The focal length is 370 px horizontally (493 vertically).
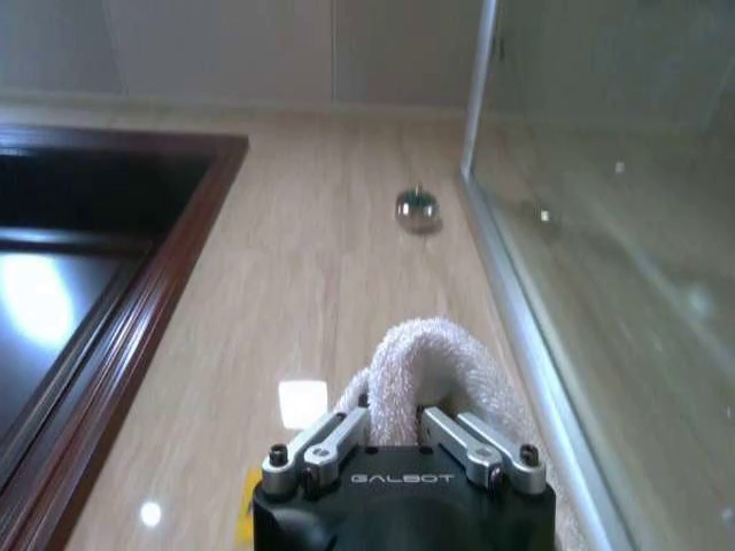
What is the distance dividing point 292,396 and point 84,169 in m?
0.692

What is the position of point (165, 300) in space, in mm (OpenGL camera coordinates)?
(-304, -20, -558)

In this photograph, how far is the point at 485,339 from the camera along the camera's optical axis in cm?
55.7

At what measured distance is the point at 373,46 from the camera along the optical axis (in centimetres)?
112.7

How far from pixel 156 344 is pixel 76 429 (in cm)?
12.7

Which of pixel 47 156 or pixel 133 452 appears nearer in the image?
pixel 133 452

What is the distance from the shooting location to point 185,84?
3.755 feet

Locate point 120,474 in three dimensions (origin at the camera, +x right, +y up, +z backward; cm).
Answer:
(-26.8, -15.5, -40.1)

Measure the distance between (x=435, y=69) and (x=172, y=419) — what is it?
1029 mm

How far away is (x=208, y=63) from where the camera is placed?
3.679ft

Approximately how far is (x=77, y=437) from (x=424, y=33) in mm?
1088

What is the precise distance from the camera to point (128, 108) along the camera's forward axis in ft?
3.689

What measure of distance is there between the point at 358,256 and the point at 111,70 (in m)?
0.968

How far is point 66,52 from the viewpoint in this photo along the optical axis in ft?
3.612

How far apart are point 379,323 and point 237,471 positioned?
0.256 m

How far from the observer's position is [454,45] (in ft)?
3.666

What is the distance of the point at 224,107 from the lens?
1173 mm

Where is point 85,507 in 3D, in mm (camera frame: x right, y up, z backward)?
(-286, -170, -375)

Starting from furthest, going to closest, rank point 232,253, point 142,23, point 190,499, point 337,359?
point 142,23
point 232,253
point 337,359
point 190,499

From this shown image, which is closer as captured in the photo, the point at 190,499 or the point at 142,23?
the point at 190,499

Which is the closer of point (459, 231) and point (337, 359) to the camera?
point (337, 359)

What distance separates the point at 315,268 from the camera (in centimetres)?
67.4

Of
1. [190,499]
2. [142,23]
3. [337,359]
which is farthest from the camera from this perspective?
[142,23]
